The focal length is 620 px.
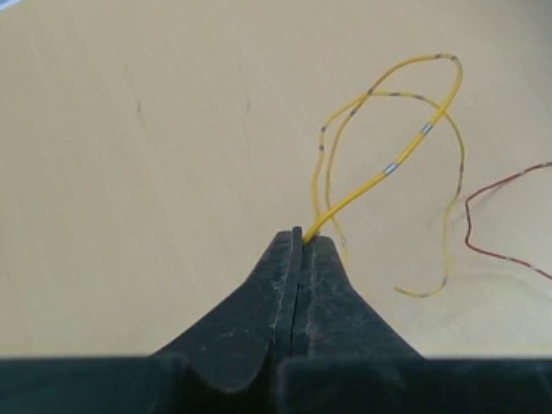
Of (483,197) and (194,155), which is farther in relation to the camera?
(194,155)

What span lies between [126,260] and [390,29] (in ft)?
0.76

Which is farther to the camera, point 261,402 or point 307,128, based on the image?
point 307,128

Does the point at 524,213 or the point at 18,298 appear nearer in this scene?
the point at 524,213

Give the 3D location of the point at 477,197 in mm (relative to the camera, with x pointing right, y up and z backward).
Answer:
(118, 6, -353)

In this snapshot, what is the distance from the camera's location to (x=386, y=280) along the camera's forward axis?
348mm

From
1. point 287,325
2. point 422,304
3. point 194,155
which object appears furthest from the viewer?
point 194,155

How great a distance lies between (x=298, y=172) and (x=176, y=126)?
9.4 centimetres

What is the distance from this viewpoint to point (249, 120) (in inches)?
16.16

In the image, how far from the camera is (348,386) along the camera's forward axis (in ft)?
0.11

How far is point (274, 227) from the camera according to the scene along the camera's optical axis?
377mm

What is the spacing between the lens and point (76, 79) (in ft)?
1.51

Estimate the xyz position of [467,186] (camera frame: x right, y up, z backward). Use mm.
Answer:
(114, 12, -357)

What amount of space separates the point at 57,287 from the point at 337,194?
18.2 cm

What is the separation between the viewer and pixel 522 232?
0.34 meters

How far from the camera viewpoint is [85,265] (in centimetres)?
39.7

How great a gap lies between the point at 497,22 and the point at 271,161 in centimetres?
17.8

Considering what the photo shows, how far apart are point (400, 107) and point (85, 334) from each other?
0.24 metres

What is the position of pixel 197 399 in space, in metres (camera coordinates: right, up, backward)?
(-0.005, -0.013, -0.043)

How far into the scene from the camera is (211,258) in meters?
0.38

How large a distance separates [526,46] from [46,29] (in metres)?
0.36

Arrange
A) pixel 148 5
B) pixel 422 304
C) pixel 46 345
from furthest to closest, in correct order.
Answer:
pixel 148 5 → pixel 46 345 → pixel 422 304

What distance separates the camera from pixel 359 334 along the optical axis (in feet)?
0.28
